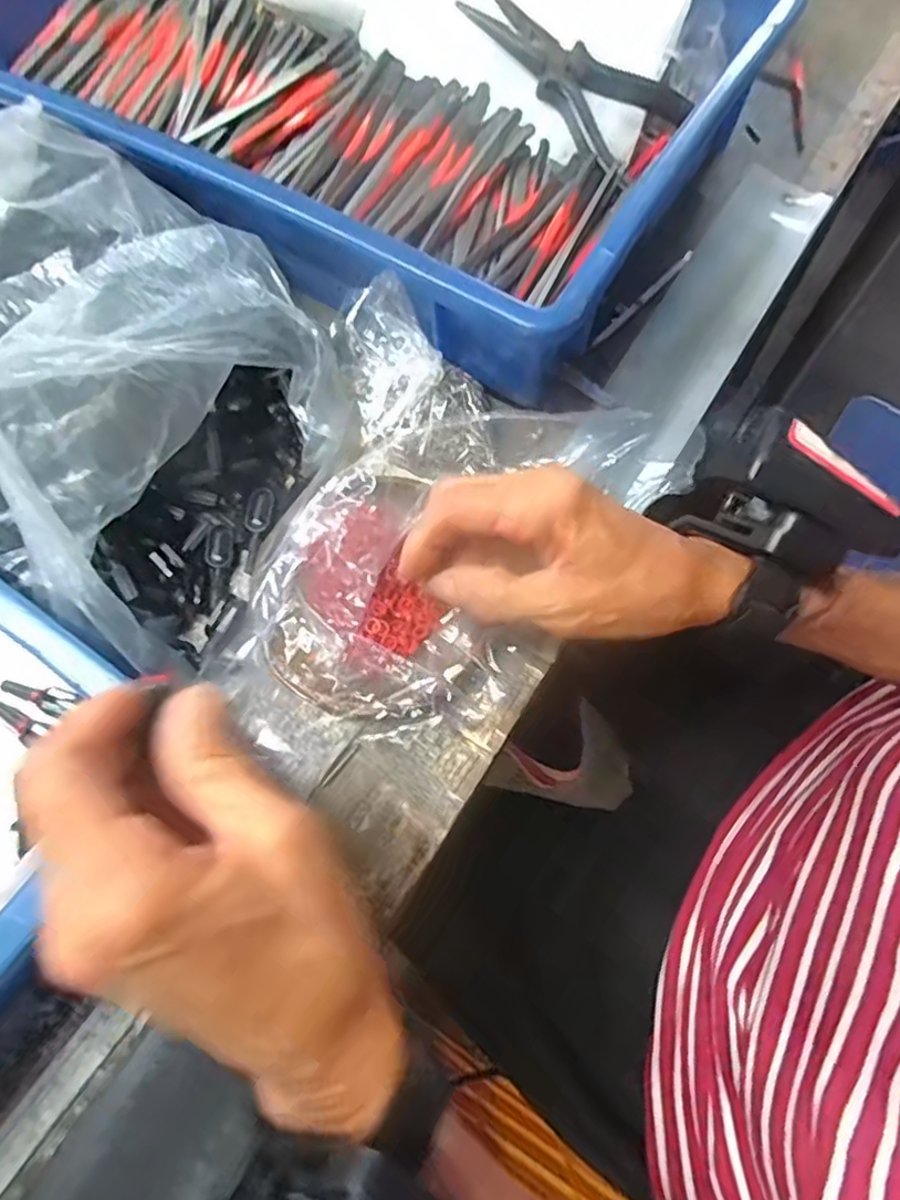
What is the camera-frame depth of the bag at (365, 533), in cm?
31.0
